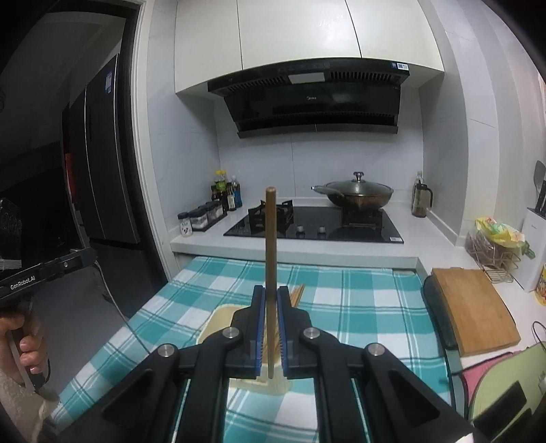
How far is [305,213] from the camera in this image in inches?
41.97

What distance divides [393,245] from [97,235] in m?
1.716

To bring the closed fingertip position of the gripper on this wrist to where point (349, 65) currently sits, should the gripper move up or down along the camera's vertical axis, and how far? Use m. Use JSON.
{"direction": "up", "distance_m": 0.700}

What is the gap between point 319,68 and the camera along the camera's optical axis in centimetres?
61.2

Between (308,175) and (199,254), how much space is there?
2.429ft

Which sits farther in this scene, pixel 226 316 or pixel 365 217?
pixel 365 217

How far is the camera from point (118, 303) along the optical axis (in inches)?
55.21

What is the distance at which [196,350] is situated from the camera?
0.226ft

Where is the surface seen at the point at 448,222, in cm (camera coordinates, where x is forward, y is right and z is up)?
(66.2, 77.9, 5.9)

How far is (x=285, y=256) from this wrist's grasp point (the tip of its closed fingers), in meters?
0.610

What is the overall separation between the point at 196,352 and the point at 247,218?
101.4 cm

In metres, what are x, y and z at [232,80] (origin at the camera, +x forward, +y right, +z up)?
(0.718, -0.160, 0.678)

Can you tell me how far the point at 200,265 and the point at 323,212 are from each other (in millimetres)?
653

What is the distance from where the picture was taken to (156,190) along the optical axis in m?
0.795

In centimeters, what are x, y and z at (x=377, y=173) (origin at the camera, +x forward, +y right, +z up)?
(103.3, 60.5, 35.0)

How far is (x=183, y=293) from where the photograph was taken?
2.078 ft

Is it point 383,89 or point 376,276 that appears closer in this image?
point 376,276

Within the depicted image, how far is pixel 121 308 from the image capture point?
1410 millimetres

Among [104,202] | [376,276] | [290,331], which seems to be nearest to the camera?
[290,331]

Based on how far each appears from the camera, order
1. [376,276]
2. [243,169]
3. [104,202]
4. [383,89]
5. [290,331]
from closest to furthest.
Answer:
[290,331]
[376,276]
[383,89]
[104,202]
[243,169]

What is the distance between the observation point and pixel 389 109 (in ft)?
2.448

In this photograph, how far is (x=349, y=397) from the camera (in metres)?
0.044

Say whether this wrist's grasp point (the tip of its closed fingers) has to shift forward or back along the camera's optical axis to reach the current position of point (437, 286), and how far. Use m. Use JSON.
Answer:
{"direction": "forward", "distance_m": 0.286}

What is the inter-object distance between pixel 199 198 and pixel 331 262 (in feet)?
2.587

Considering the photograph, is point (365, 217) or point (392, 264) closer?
point (392, 264)

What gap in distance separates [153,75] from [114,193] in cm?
62.0

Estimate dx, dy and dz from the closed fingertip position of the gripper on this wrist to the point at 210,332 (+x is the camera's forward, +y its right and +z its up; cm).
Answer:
(22.4, -11.1, -14.5)
